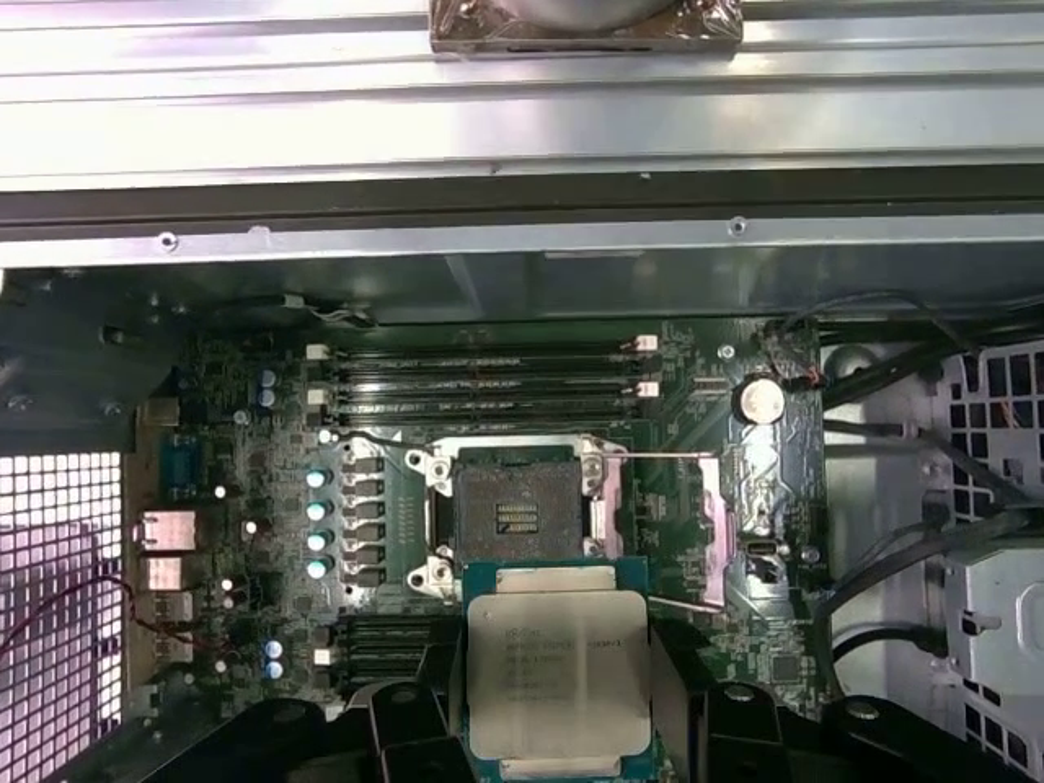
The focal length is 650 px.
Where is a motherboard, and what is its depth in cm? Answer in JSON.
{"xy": [349, 468], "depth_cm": 30.1}
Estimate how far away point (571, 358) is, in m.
0.30
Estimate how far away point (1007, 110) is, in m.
0.32
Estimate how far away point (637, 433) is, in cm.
30.0
